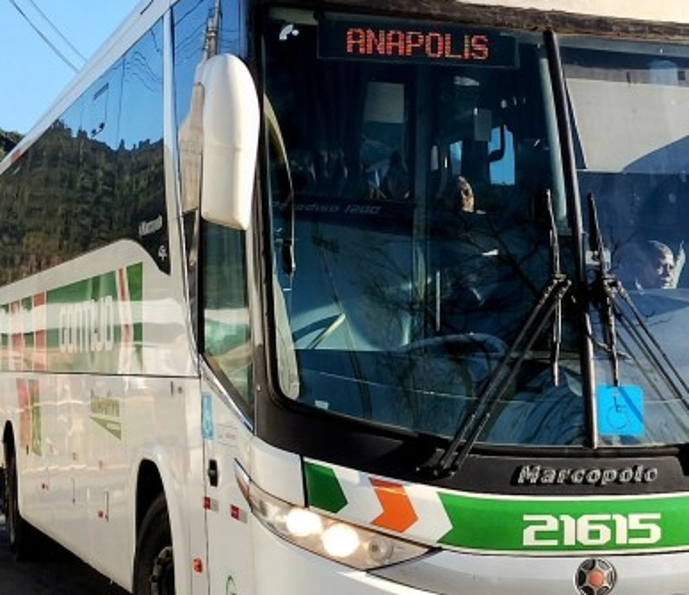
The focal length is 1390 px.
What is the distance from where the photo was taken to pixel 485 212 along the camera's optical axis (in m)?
5.71

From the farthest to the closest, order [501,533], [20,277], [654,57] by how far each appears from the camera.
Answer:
[20,277] → [654,57] → [501,533]

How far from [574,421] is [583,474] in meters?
0.21

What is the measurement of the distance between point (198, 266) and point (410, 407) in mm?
1483

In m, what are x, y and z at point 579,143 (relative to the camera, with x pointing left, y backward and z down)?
(-0.98, -5.78, -0.64)

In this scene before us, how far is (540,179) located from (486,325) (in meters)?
0.70

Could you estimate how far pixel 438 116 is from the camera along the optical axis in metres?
5.86

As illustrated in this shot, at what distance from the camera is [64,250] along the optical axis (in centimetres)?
995

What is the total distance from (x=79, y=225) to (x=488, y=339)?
4.74 meters

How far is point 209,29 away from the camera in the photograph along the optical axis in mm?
6344

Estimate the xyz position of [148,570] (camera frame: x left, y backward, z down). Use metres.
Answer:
(0.99, -7.14, 1.39)

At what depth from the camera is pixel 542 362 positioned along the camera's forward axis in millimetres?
5390

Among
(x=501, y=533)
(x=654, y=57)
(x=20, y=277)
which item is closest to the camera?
(x=501, y=533)

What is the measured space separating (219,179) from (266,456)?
1.08 metres

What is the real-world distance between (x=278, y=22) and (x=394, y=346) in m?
1.49

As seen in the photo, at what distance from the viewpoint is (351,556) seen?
518 cm

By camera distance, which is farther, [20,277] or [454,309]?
[20,277]

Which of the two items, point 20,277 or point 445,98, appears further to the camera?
point 20,277

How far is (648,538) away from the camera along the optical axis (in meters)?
5.32

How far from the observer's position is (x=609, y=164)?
5.82 metres

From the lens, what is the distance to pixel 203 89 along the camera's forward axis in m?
5.62

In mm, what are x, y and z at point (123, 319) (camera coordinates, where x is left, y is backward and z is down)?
(1235, -7889, 125)

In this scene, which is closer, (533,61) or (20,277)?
(533,61)
